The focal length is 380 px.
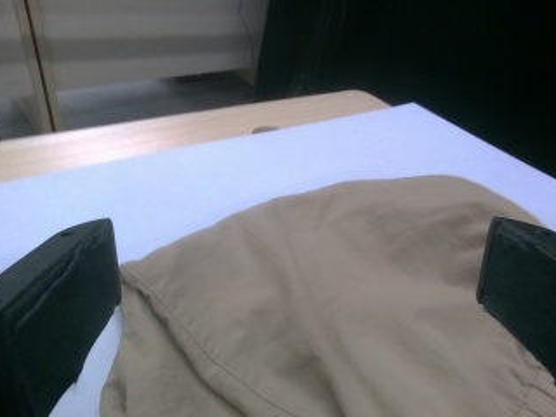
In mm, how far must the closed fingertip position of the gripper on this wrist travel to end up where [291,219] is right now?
176

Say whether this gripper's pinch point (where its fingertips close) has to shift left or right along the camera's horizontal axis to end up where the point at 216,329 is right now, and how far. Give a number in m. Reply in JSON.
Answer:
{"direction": "left", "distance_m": 0.040}

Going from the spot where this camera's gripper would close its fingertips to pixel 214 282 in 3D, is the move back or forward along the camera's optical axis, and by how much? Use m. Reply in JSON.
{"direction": "forward", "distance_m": 0.128}

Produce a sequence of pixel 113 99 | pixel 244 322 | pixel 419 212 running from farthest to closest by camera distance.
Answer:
pixel 113 99 → pixel 419 212 → pixel 244 322

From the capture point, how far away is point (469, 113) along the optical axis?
1.12 metres

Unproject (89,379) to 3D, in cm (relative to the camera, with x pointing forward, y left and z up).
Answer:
(18.7, 9.6, -8.7)

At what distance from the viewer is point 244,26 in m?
1.61

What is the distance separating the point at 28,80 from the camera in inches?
47.29

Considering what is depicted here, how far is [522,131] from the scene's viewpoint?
1.01m

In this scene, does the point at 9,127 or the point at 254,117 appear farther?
the point at 9,127

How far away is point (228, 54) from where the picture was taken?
5.422 feet

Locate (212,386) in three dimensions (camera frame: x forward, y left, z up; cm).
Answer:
(19.0, 3.3, -9.1)

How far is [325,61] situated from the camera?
4.849 feet

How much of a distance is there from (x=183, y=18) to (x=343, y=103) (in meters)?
1.13

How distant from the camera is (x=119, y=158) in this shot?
33.6 cm

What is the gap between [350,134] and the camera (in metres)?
0.46

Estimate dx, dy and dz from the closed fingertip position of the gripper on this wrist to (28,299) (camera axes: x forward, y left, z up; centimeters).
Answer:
(-5.6, 4.4, -0.7)

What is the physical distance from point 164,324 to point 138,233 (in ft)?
0.27

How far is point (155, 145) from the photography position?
400mm

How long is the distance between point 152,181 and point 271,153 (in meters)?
0.13

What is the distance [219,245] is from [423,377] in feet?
0.48

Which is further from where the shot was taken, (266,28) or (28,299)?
(266,28)

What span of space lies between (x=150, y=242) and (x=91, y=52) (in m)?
1.31

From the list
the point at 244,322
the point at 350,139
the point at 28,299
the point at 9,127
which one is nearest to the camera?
the point at 28,299

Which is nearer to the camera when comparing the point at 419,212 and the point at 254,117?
the point at 419,212

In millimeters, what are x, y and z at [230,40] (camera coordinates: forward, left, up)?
(1614, 207, 723)

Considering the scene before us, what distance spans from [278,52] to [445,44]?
61.0 centimetres
